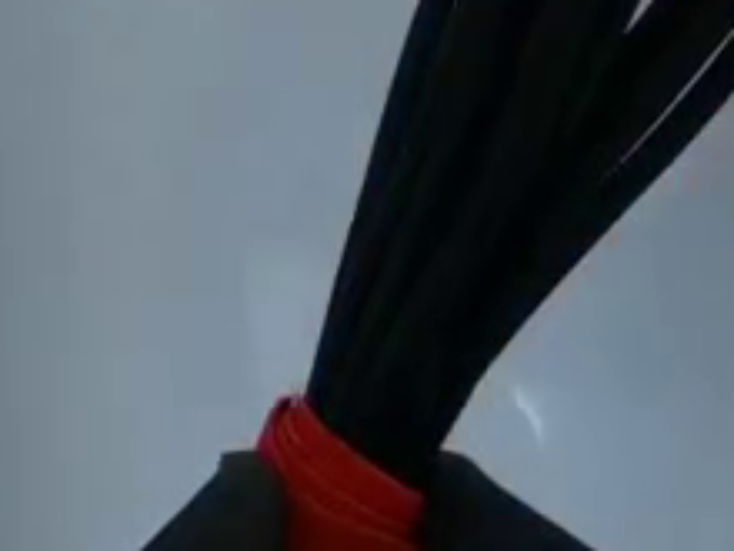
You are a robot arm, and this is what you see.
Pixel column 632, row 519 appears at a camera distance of 231 mm.
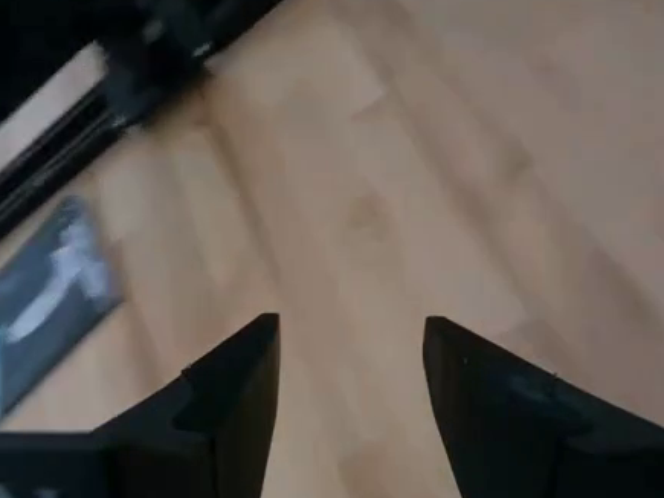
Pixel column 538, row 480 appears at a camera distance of 65 mm.
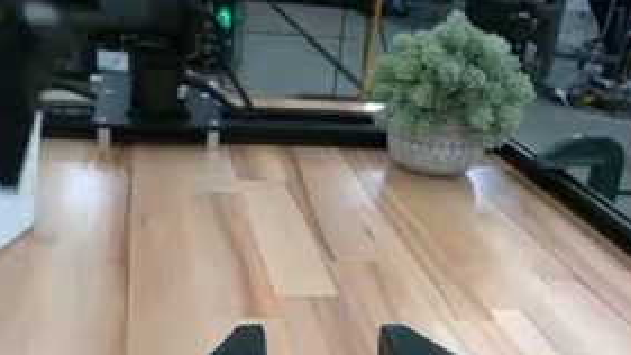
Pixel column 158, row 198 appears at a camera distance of 603 mm.
